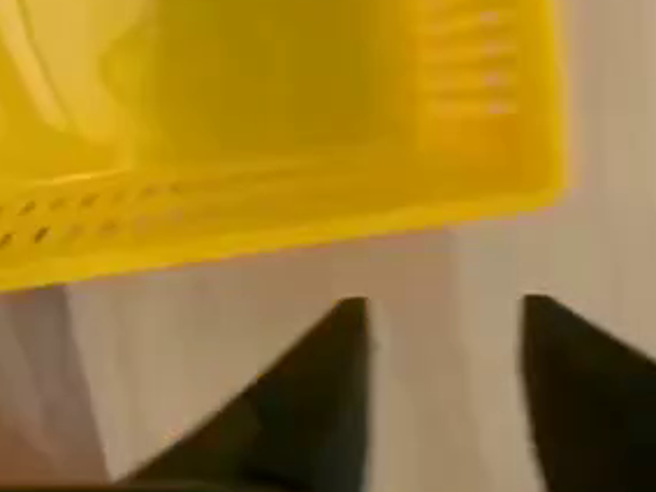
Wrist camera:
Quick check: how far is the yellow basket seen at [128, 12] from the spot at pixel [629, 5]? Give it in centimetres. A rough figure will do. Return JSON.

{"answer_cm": 15}

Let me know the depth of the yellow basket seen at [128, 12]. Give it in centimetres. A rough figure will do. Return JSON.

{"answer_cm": 21}

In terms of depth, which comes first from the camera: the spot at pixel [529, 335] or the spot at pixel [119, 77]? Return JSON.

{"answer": "spot at pixel [529, 335]"}

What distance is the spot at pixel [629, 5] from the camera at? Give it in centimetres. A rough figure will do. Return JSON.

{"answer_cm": 22}

